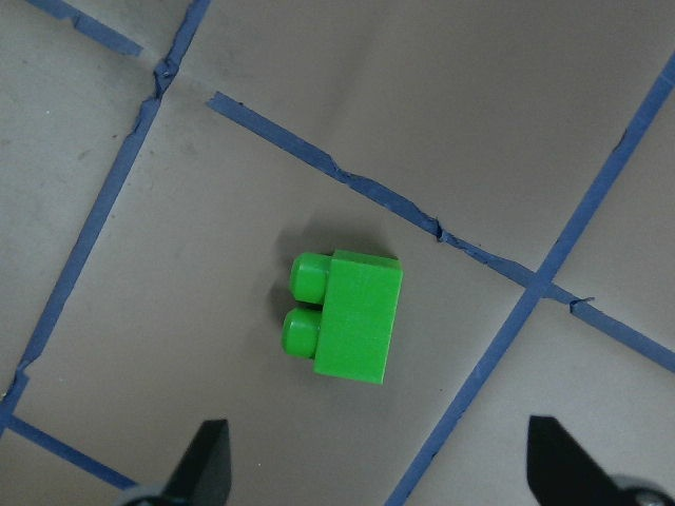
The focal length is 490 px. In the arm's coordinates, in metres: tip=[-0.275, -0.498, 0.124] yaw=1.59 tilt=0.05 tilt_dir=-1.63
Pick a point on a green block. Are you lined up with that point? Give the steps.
Green block: pixel (345, 336)
Going straight down, the gripper lands at: (371, 344)
Offset right in the image: about -0.014 m
Offset up in the image: about 0.004 m
Image right, in the arm's axes = (cos(yaw), sin(yaw)) = (cos(1.59), sin(1.59)) = (-0.019, 1.000)
Image up, in the arm's axes = (-sin(yaw), cos(yaw)) = (-1.000, -0.019)
Move = offset right * image right + offset up * image up = -0.014 * (-0.019, 1.000) + 0.004 * (-1.000, -0.019) = (-0.004, -0.014) m
Target = tip + move = (-0.275, -0.498) + (-0.004, -0.014) = (-0.279, -0.512) m
Distance to move = sqrt((-0.004)^2 + (-0.014)^2) = 0.015 m
Lined up (within 0.02 m)? 0.015 < 0.02, so yes
